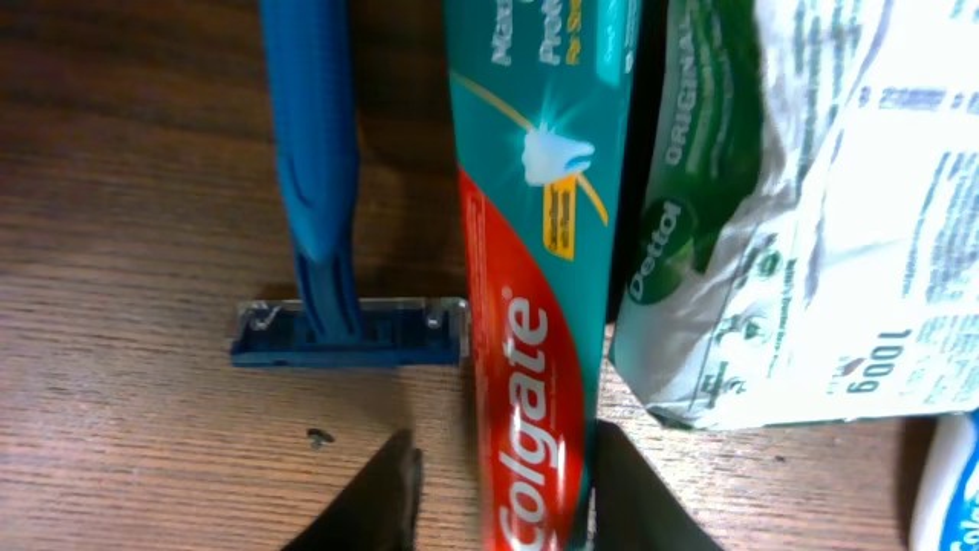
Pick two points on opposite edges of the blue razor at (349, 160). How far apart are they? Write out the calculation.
True size ≈ 5.2 cm
Edges: (349, 42), (349, 365)
Size in the image = 365 − 42 = 323 px
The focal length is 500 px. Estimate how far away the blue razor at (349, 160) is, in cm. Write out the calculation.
Distance = focal length × true size ÷ size in the image = 500 × 5.2 ÷ 323 = 8.0 cm
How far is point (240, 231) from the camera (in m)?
0.091
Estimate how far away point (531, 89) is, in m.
0.063
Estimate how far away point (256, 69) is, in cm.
8.3
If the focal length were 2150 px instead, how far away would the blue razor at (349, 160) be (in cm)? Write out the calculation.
Distance = focal length × true size ÷ size in the image = 2150 × 5.2 ÷ 323 = 34.6 cm
